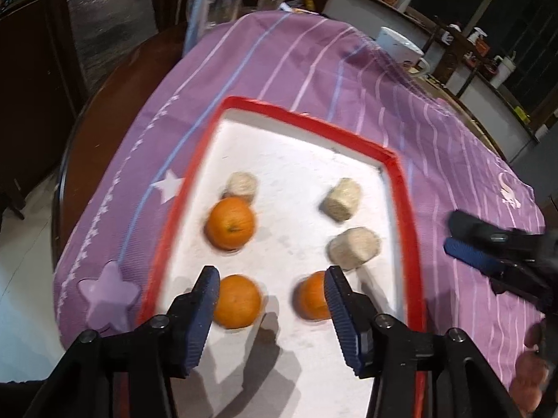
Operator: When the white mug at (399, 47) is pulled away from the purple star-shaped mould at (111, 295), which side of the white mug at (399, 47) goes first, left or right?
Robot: right
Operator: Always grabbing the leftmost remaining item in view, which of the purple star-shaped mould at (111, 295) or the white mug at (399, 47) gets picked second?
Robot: the white mug
